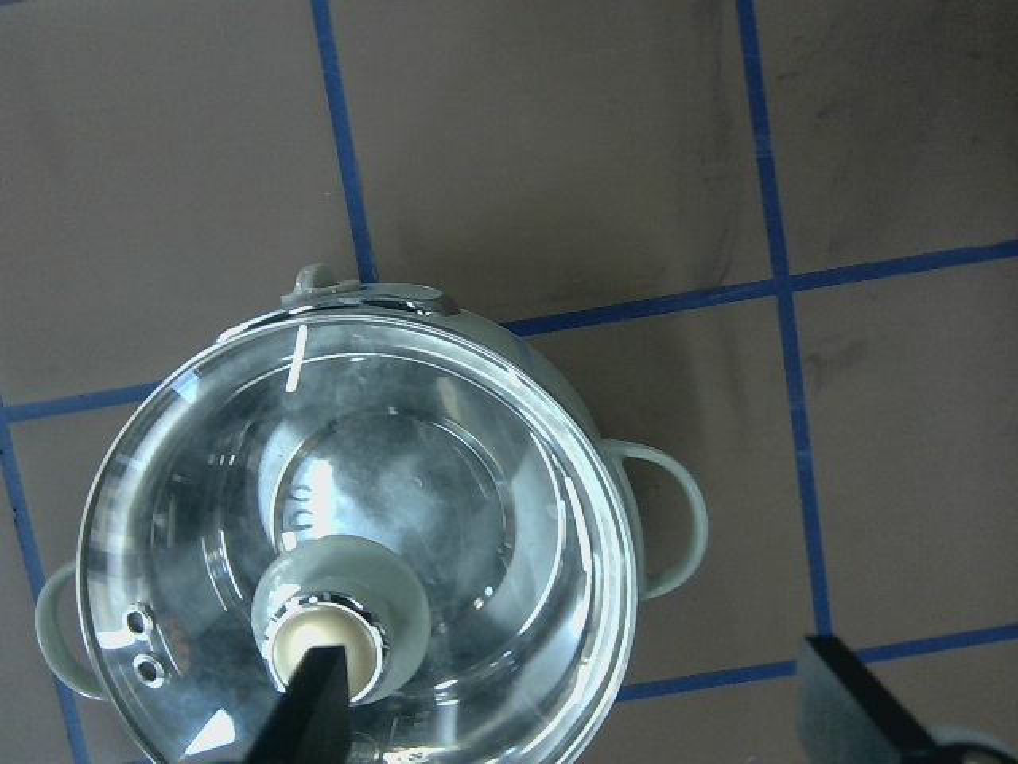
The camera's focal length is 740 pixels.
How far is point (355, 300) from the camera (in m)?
0.316
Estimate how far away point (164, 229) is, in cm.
43.1
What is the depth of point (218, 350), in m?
0.308
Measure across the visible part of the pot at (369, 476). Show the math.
Actual size ≈ 24.1 cm
Opposite edges: (129, 421), (605, 714)
Size in the image = √((605 − 129)² + (714 − 421)²) = 559 px
